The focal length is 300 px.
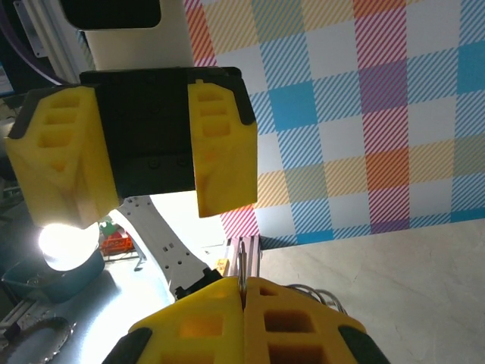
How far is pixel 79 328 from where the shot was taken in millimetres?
591

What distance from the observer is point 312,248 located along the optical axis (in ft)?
2.13

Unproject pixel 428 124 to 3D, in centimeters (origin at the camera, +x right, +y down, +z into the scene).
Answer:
(37.9, -11.7, 59.0)

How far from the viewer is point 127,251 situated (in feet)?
2.69

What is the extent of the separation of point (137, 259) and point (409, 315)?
24.31 inches

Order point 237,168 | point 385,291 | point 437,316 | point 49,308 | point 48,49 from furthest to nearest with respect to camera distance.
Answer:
point 49,308 > point 48,49 > point 385,291 > point 437,316 > point 237,168

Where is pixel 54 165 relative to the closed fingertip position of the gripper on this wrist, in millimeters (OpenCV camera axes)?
(-60, -41, 0)

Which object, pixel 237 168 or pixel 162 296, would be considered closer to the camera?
pixel 237 168

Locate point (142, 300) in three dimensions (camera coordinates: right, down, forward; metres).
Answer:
(-0.203, 0.249, 0.626)

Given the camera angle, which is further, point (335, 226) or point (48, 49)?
point (335, 226)

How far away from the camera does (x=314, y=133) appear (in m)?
0.62

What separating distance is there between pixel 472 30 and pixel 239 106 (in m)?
0.61

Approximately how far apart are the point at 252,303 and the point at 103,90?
4.72 inches

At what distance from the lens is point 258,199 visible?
0.70 meters

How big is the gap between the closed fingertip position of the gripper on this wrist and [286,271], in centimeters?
53.9

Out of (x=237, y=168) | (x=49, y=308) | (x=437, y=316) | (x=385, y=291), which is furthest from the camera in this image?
(x=49, y=308)

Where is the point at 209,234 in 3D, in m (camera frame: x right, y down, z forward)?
(-0.074, 0.131, 0.755)

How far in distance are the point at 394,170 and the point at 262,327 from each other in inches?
26.15

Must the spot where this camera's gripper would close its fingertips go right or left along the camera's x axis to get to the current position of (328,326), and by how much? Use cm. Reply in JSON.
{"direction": "right", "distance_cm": 1.8}

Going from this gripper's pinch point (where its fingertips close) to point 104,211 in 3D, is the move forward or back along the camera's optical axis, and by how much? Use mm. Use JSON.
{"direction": "forward", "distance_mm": 27}

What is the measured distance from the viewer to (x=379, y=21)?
0.52m

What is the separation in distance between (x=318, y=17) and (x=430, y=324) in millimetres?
529

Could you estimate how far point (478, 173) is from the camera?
2.047 feet

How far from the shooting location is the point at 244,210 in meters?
0.71

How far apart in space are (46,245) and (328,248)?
0.57 metres

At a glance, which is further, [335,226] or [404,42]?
[335,226]

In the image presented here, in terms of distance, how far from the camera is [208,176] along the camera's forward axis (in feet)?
0.31
